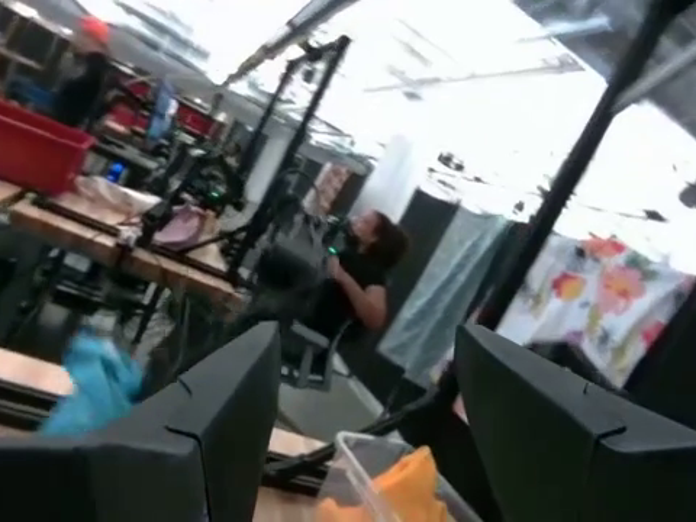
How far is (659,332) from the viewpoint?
2.121 metres

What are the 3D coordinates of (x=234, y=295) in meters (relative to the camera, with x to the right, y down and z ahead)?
(-0.432, 0.130, 1.762)

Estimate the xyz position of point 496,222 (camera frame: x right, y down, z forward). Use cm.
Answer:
(114.3, -29.5, 367.2)

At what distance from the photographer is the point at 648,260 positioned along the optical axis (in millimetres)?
2330

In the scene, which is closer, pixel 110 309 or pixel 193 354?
pixel 193 354

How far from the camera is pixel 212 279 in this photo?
178.1 centimetres

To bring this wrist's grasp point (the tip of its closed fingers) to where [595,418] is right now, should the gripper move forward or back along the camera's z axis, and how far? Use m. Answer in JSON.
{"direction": "back", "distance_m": 0.045}

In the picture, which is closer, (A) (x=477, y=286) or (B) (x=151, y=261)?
(B) (x=151, y=261)

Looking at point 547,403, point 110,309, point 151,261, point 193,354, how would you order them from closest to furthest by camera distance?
point 547,403 < point 193,354 < point 151,261 < point 110,309

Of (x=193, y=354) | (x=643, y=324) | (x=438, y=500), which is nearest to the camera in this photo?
(x=193, y=354)

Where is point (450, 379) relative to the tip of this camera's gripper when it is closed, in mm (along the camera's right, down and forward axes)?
(179, 196, 752)

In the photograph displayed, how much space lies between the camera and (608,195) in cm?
374.4

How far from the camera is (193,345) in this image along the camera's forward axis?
20.57 inches

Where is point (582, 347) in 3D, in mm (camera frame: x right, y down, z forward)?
(1199, 444, 2439)

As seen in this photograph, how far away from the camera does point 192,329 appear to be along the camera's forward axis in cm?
55.6

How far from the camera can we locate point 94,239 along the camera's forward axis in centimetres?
157.3

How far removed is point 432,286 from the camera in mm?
3943

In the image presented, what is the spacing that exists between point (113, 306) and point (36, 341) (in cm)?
44.3

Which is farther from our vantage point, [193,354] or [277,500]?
[277,500]

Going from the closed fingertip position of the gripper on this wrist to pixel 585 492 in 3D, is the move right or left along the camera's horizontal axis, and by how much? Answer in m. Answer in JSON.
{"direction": "right", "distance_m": 0.025}

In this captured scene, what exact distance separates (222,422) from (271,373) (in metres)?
0.027

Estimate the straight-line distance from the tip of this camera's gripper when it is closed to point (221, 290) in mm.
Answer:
1694

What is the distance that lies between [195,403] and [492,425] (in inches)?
2.11

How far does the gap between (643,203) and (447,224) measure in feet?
4.846

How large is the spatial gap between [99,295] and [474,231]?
2.758 metres

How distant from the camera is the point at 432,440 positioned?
0.858m

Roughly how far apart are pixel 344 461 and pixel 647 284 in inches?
83.88
